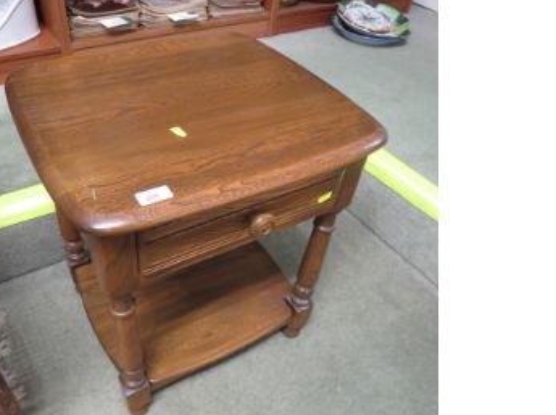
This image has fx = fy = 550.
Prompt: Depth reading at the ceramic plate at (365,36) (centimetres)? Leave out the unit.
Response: 176.9

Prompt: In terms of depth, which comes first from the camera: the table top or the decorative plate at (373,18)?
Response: table top

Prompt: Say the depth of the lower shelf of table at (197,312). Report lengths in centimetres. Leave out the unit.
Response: 102.9

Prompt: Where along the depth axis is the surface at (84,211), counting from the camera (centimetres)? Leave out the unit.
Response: 62.5

